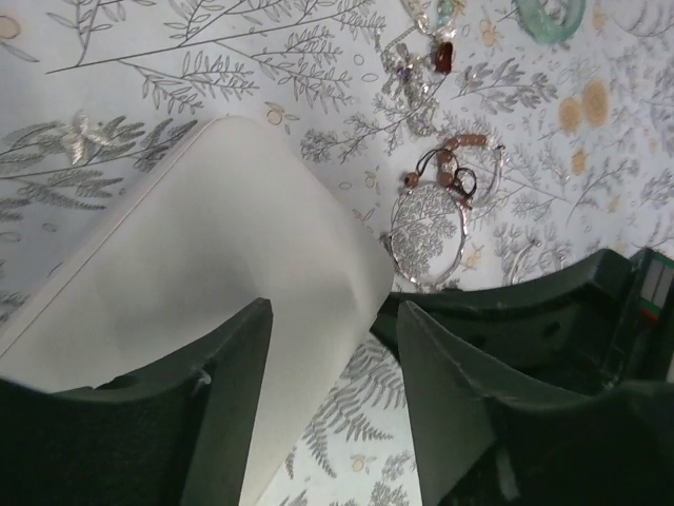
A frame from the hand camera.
Q: Is point (306, 92) more remote from the camera than point (184, 446)? Reply YES or NO.
A: YES.
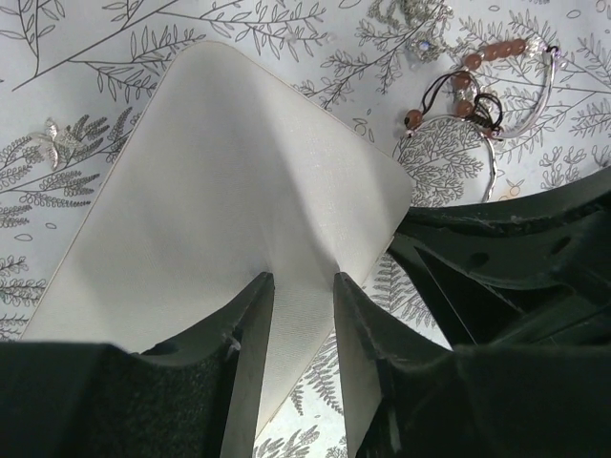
Q: Is point (108, 117) more remote from the camera than point (569, 175)? Reply YES or NO.
A: NO.
